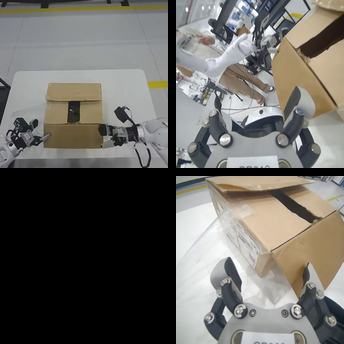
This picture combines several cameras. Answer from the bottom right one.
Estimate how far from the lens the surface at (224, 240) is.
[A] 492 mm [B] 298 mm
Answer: B
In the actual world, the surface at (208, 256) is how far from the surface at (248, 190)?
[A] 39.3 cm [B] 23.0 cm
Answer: B
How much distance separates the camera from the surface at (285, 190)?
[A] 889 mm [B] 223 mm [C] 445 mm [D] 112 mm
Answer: B
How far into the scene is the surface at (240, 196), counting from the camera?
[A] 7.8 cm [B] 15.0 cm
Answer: B
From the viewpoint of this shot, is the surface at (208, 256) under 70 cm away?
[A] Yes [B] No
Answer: A
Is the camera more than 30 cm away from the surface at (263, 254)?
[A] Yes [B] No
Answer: B
